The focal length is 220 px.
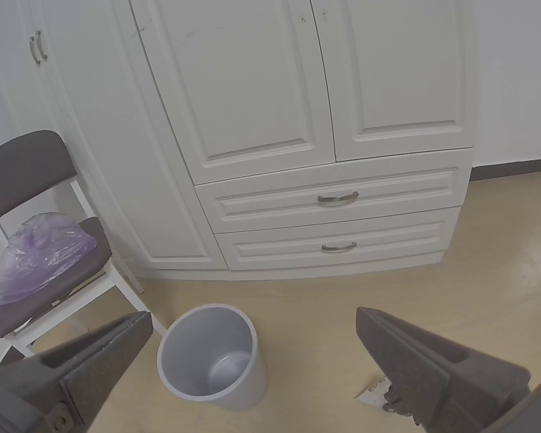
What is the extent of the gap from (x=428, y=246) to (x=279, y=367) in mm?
606

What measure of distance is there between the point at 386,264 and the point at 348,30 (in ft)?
2.313

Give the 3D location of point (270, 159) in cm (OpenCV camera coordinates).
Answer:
(0.1, -14.5, 54.8)

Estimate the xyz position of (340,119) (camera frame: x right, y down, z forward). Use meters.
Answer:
(0.166, -0.223, 0.477)

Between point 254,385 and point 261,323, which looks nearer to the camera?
point 254,385

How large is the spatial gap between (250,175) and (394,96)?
1.332 ft

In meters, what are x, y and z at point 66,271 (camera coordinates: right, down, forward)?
(-0.464, 0.135, 0.376)

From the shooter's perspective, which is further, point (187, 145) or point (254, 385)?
point (187, 145)

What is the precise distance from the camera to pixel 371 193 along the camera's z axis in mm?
572

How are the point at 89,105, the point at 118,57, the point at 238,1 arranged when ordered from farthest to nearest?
the point at 89,105, the point at 118,57, the point at 238,1

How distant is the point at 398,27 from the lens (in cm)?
34.0

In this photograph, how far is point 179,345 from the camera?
1.561ft

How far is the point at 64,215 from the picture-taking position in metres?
0.487

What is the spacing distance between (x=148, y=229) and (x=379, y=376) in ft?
2.859

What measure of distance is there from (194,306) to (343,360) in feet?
1.845

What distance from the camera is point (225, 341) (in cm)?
57.4

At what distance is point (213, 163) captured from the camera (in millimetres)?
569

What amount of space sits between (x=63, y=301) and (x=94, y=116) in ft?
1.734

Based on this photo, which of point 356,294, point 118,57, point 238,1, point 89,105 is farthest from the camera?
point 356,294

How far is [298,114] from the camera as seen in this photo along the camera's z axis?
1.576 feet

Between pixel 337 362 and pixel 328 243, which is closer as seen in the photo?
pixel 337 362

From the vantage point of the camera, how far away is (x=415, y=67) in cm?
38.4

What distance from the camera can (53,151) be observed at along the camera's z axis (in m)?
0.498
